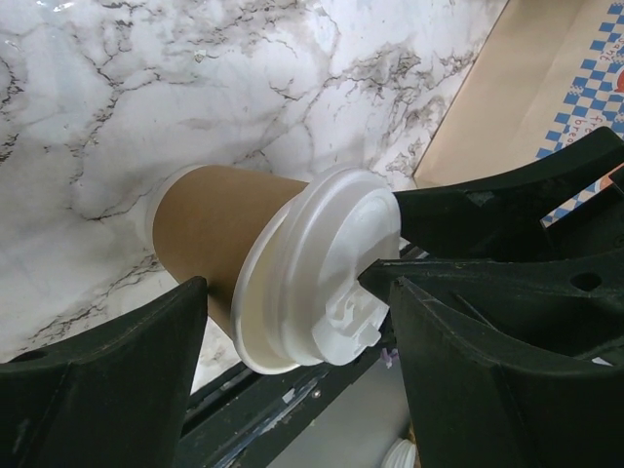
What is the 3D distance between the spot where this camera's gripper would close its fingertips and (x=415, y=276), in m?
0.047

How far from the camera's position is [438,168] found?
40.7 cm

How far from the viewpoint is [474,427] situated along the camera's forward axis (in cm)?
7.3

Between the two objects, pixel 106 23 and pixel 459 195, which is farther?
pixel 459 195

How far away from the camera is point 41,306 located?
17.2 centimetres

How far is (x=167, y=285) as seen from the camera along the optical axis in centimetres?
22.0

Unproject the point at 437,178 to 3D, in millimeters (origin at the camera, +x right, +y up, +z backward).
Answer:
(130, 63, -403)

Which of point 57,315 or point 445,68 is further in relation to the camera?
point 445,68

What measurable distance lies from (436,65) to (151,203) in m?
0.309

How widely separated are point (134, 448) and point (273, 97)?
198mm

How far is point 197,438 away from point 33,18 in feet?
0.916

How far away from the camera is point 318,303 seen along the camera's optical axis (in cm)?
13.5

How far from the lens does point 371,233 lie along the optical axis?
0.521 feet

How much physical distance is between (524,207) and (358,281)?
0.099 m

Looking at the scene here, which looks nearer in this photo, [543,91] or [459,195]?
[459,195]

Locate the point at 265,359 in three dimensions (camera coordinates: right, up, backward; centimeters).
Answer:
(-1.9, -4.6, -14.5)

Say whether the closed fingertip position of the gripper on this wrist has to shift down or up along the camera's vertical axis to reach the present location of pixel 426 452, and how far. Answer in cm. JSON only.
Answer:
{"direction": "down", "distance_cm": 4.0}

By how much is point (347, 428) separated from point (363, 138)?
401mm

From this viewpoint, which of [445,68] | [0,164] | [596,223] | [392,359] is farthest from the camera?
[392,359]

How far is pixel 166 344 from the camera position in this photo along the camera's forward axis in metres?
0.108

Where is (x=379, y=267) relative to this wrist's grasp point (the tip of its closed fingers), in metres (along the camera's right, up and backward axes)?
(0.033, 0.007, -0.008)

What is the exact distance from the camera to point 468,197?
0.191 m

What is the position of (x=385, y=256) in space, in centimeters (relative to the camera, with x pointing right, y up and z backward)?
(3.3, -0.8, -17.7)

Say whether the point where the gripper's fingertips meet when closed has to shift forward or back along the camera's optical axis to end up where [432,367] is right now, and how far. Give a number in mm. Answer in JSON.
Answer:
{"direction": "back", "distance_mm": 51}

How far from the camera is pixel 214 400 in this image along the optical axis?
0.294 meters

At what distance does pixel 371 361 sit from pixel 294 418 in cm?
14.9

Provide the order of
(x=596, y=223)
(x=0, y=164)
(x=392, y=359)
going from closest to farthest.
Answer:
(x=0, y=164) → (x=596, y=223) → (x=392, y=359)
